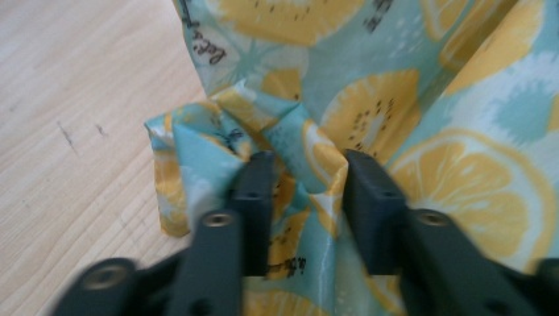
Q: Between the spot at (353, 199) and the spot at (53, 192), which is at greater depth? Use a full sentence.
A: Comparing how far the spot at (353, 199) and the spot at (53, 192) are from the camera, the farther is the spot at (53, 192).
Q: What's farther from the viewpoint: the spot at (385, 173) or the spot at (65, 48)? Use a full sentence.
A: When the spot at (385, 173) and the spot at (65, 48) are compared by camera distance, the farther is the spot at (65, 48).
Q: Which is farther out, the spot at (70, 184) or the spot at (91, 41)? Use a full sentence.
A: In this photo, of the spot at (70, 184) and the spot at (91, 41), the more distant one is the spot at (91, 41).
Q: Is the spot at (38, 211) nearer than 0.24 metres to the camera or not? Write 1 for yes and 0 for no.
A: 1
Q: Compute the norm of the vector from the spot at (65, 48) to the spot at (91, 41). In meters, please. A rough figure will do. Use a full sentence.
A: The distance of the spot at (65, 48) from the spot at (91, 41) is about 0.03 metres.
Q: How long would a straight line from the spot at (353, 199) to the spot at (38, 211) be? In meters, please. A rough figure will do. Use a full sentence.
A: The segment joining the spot at (353, 199) and the spot at (38, 211) has a length of 0.20 metres.
